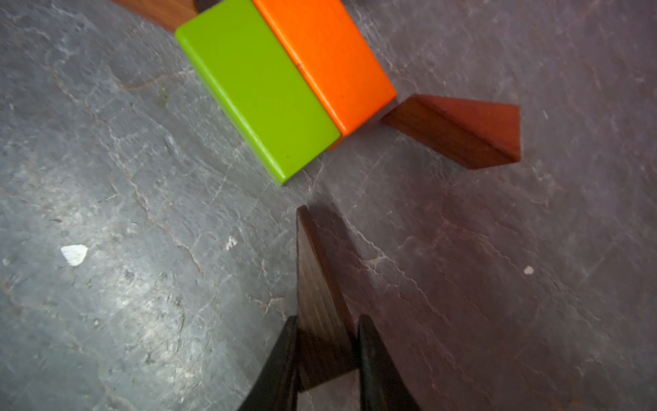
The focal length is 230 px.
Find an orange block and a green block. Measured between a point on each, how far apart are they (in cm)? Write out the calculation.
Orange block: at (313, 26), depth ≈ 8.9 cm
Green block: at (252, 77), depth ≈ 8.3 cm
Offset in the image plane ≈ 3.0 cm
Depth offset = 8.9 − 8.3 = 0.6 cm
Distance = √(offset in the image plane² + depth offset²) = √(3.0² + 0.6²) = 3.1 cm
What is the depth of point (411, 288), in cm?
12.9
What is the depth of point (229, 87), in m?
0.082
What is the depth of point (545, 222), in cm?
15.4
